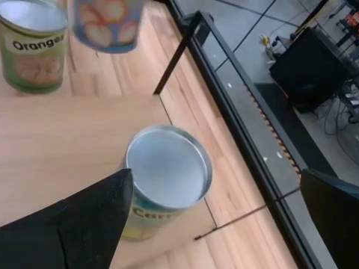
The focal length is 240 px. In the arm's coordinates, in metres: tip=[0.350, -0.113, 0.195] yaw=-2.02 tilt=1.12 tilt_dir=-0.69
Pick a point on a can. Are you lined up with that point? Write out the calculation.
Can: pixel (168, 175)
Spot straight below the gripper: (132, 257)
Error right in the image ≈ -0.005 m, after correcting for the viewing angle (in raw pixels, the point is right of the landing spot)
Error up in the image ≈ 0.034 m
Image right, in the arm's axes = (cos(yaw), sin(yaw)) = (cos(-2.02), sin(-2.02)) = (-0.434, -0.901)
Image up, in the arm's axes = (-sin(yaw), cos(yaw)) = (0.901, -0.434)
Move = error right × image right + error up × image up = -0.005 × (-0.434, -0.901) + 0.034 × (0.901, -0.434) = (0.033, -0.010) m
Target = tip + move = (0.350, -0.113) + (0.033, -0.010) = (0.383, -0.123) m
Distance to move = √(0.033² + (-0.010)²) = 0.034 m
Lined up (within 0.02 m)? 0.034 ≥ 0.02, so no
